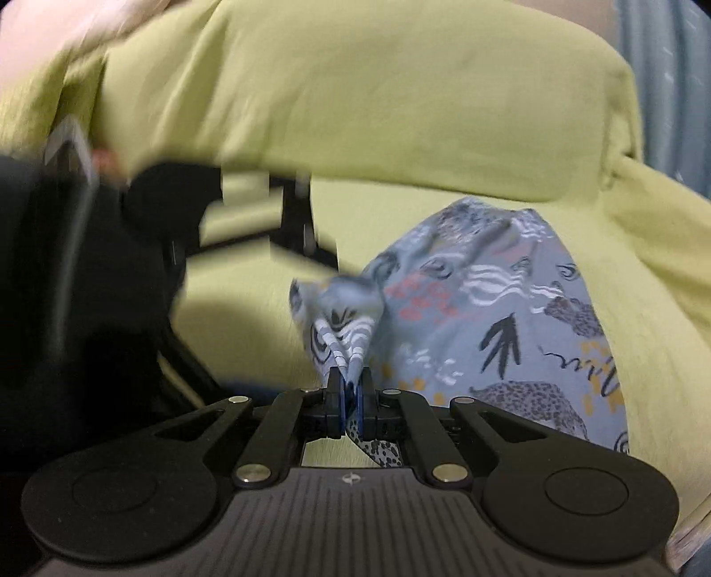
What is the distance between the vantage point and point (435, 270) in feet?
0.986

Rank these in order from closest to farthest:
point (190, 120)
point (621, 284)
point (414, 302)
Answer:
point (414, 302), point (621, 284), point (190, 120)

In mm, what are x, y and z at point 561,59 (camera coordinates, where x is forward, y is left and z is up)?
(411, -416, 466)

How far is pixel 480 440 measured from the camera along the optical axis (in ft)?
0.218

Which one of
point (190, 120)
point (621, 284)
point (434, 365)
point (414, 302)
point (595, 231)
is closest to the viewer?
point (434, 365)

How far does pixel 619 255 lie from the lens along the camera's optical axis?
1.382ft

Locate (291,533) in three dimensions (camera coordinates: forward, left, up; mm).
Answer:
(41, 9, -36)

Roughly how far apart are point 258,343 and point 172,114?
2.010 feet

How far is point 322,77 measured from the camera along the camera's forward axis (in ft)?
1.648

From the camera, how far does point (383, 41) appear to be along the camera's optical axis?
0.455 metres

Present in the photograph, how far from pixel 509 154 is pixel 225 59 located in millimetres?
588

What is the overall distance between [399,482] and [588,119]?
743mm

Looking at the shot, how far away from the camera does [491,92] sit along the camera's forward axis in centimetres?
47.7

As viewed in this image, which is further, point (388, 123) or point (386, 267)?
point (388, 123)

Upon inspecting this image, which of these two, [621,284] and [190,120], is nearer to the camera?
[621,284]

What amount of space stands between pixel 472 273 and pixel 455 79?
1.361 feet

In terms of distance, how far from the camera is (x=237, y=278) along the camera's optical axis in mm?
334

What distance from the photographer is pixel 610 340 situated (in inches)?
9.88

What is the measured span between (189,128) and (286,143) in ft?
0.762

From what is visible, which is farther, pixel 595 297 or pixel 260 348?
pixel 595 297

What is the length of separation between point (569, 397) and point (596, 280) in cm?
24.9

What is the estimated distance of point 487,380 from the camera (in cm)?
20.7

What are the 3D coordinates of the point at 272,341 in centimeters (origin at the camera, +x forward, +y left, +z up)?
(26.1, 6.0, -3.4)
